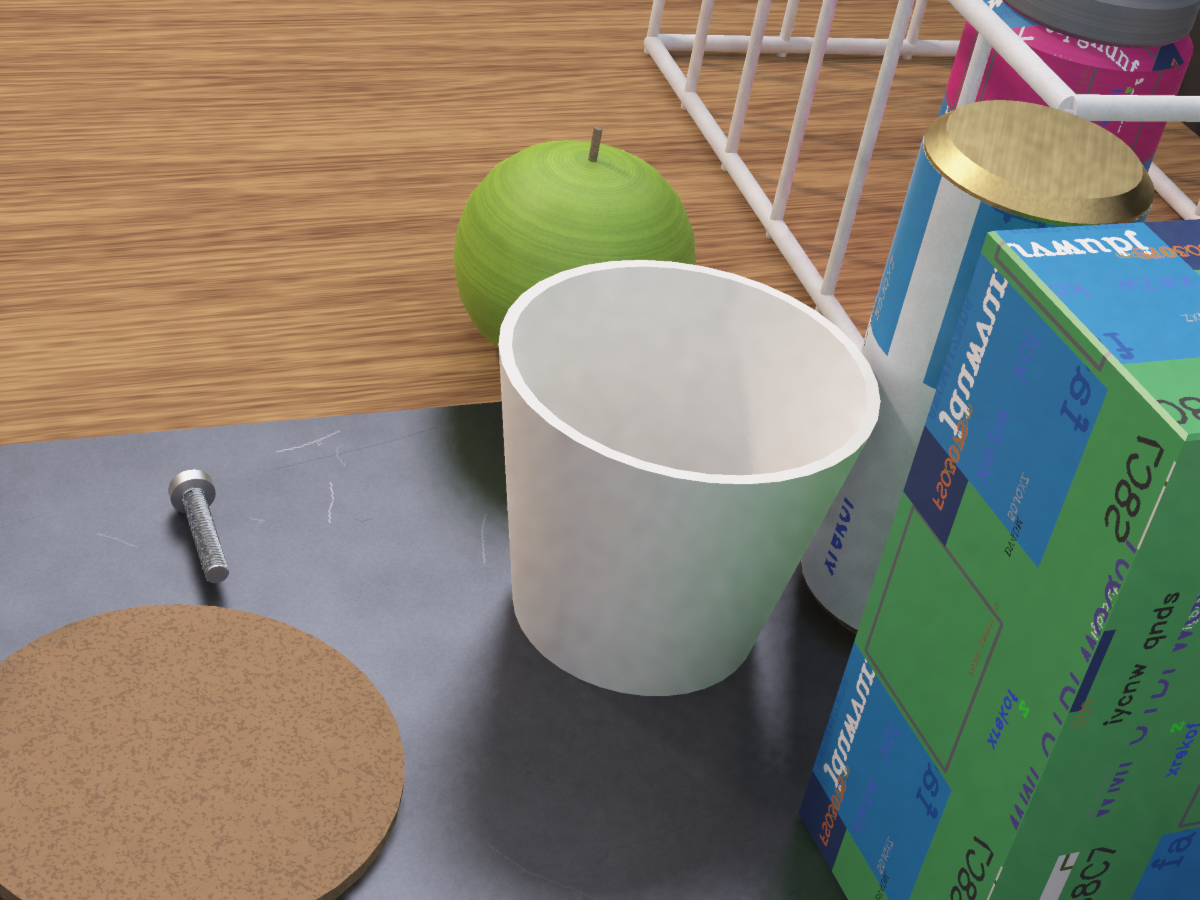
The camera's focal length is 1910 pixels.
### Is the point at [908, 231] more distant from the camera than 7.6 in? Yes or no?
Yes.

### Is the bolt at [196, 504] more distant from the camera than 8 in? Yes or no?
Yes.

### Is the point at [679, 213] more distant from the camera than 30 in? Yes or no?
No.

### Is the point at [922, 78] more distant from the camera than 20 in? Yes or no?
Yes.

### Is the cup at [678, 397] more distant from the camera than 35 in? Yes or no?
No.

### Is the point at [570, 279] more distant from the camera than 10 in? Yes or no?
Yes.

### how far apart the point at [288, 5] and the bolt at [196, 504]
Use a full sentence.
distance from the point at [288, 5] to the bolt at [196, 504] is roughly 12.5 in

